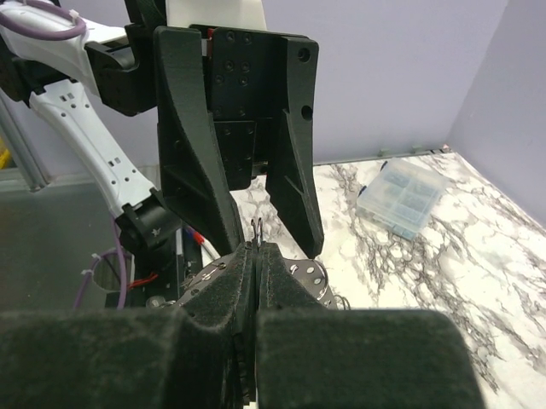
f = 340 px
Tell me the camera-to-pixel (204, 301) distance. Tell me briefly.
That's 8.2 centimetres.

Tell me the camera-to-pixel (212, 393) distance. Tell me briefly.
That's 5.4 centimetres.

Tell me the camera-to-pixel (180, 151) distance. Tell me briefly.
That's 19.2 centimetres.

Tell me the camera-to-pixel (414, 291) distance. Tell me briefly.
That's 57.2 centimetres.

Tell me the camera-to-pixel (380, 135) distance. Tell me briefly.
That's 88.5 centimetres.

